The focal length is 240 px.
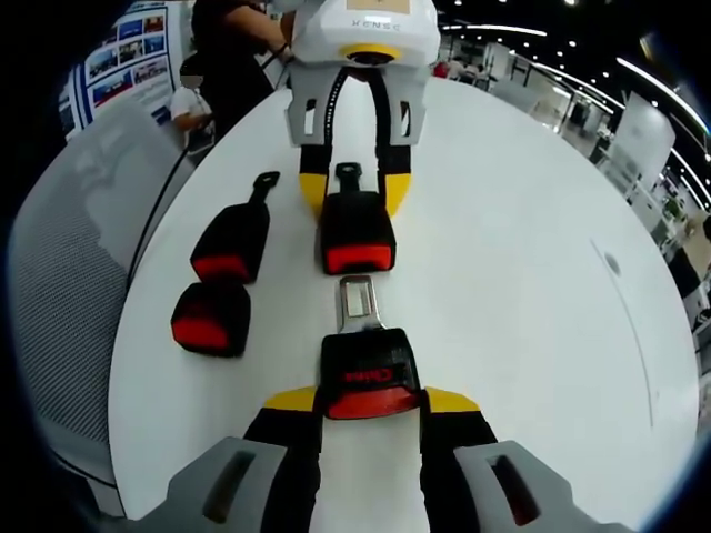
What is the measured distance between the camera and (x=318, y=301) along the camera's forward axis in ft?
0.526

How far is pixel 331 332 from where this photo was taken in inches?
5.83

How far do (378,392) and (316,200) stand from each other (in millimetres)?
147

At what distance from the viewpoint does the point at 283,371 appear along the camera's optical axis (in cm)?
13.2

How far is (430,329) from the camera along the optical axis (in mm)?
152

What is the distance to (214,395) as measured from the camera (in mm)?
117

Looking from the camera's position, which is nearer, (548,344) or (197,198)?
(548,344)

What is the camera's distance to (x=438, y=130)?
1.180ft

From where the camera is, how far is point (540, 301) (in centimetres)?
16.6

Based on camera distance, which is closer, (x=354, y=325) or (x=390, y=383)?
(x=390, y=383)

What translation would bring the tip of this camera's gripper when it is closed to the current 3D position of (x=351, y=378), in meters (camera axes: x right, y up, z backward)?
(-0.010, 0.013, 0.023)

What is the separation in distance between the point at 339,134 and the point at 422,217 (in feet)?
0.710

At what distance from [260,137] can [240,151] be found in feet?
0.180

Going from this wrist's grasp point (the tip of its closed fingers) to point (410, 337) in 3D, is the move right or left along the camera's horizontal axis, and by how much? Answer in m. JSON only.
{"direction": "right", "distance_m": 0.027}

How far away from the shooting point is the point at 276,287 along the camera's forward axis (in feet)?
0.542

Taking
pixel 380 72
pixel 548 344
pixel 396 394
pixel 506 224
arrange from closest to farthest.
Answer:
pixel 396 394
pixel 380 72
pixel 548 344
pixel 506 224

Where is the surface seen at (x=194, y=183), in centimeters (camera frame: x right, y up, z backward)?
(-23.8, 12.9, -25.3)

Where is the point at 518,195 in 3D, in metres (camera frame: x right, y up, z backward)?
(0.208, 0.106, -0.255)

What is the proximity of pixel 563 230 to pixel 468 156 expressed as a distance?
0.593 feet

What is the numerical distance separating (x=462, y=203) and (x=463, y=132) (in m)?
0.262

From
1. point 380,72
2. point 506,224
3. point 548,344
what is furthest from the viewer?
point 506,224

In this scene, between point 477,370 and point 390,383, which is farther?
point 477,370

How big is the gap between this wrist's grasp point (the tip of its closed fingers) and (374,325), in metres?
0.036

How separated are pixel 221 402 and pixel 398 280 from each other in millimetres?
152

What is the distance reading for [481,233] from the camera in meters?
0.206

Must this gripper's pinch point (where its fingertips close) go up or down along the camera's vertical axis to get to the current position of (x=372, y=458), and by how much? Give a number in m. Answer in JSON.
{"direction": "down", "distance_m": 0.043}

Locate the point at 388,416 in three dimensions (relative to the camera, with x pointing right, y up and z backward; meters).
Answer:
(0.014, -0.083, -0.119)
